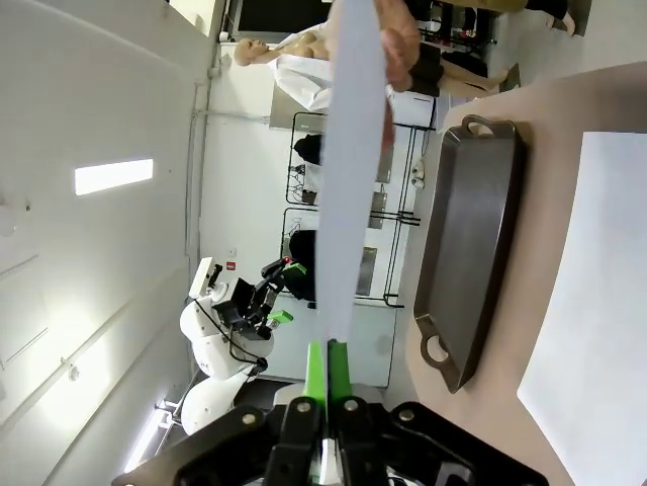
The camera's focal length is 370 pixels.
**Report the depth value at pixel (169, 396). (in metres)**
4.094 m.

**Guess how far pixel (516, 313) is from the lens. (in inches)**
Its depth is about 16.0 in.

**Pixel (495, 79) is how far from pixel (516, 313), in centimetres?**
Around 199.8 cm.

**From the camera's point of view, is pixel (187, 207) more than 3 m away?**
Yep

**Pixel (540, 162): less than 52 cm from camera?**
Yep

